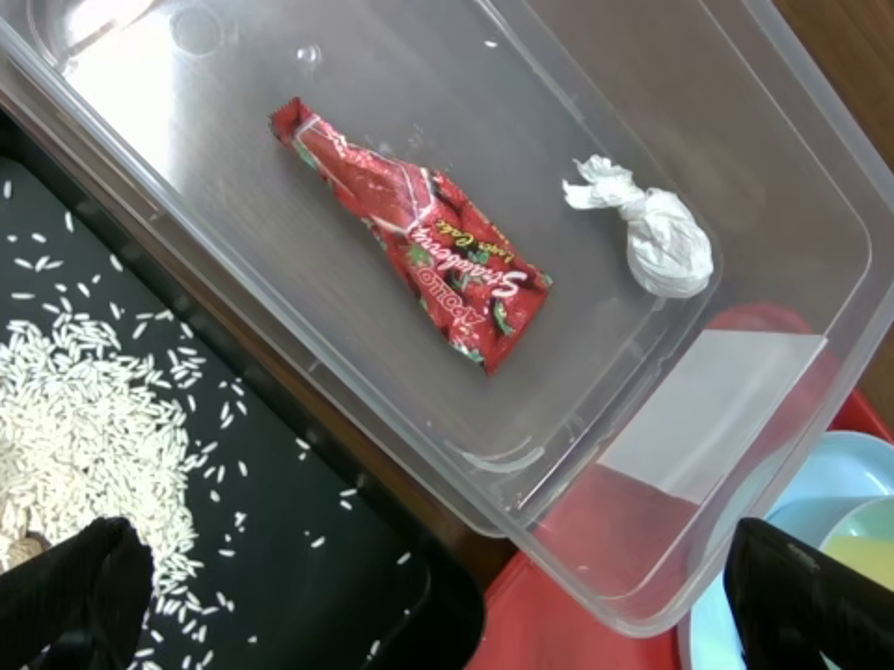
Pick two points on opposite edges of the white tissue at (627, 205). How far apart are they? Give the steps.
Actual span ≈ 7.8 cm
Endpoints: (588, 160), (701, 288)
Span in the image = √((701 − 588)² + (288 − 160)²) = 171 px
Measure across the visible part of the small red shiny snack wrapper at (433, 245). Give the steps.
Actual span ≈ 13.4 cm
Endpoints: (289, 104), (522, 332)
Span in the image = √((522 − 289)² + (332 − 104)²) = 326 px
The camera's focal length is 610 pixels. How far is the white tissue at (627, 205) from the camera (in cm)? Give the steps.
Depth = focal length × actual span ÷ span in the image = 610 × 7.8 ÷ 171 = 27.8 cm
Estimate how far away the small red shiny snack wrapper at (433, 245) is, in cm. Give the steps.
Depth = focal length × actual span ÷ span in the image = 610 × 13.4 ÷ 326 = 25.1 cm
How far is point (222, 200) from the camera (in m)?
0.242
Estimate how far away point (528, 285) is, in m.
0.267
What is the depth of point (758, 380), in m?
0.225
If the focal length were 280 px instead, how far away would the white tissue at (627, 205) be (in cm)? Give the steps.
Depth = focal length × actual span ÷ span in the image = 280 × 7.8 ÷ 171 = 12.8 cm
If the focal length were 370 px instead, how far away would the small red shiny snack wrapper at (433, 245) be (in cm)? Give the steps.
Depth = focal length × actual span ÷ span in the image = 370 × 13.4 ÷ 326 = 15.2 cm
